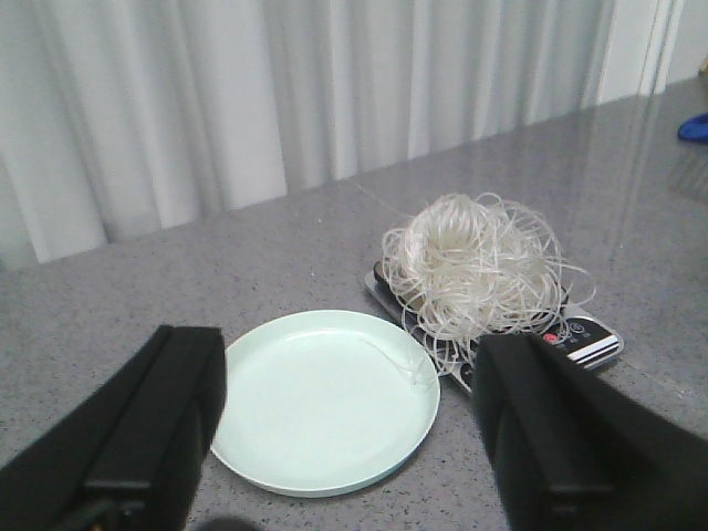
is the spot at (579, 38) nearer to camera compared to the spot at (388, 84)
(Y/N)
N.
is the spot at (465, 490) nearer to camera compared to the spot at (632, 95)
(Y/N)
Y.
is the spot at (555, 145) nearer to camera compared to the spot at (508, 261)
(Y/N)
N.
